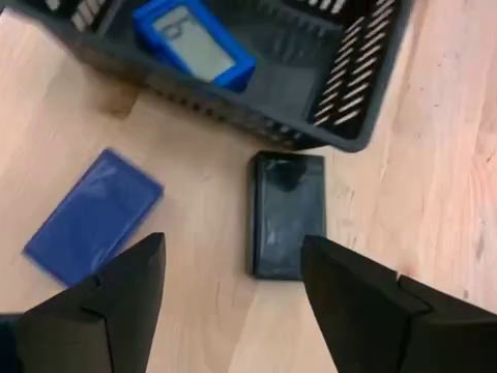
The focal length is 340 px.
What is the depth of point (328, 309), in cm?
8.6
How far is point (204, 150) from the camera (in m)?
0.18
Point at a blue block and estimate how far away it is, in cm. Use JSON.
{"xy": [93, 216], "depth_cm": 15.1}
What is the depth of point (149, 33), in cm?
17.4
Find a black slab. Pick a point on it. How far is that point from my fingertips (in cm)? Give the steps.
Where the fingertips would meet: pixel (231, 245), depth: about 10.9 cm
Black slab: pixel (287, 213), depth: about 16.1 cm
Forward = object depth - fingertip depth = 16.1 - 10.9 = 5.2 cm
Right of the fingertips: about 3.2 cm
Down from the fingertips: about -0.6 cm
Total distance = sqrt(forward^2 + right^2 + down^2) = sqrt(5.2^2 + 3.2^2 + (-0.6)^2) = 6.1 cm
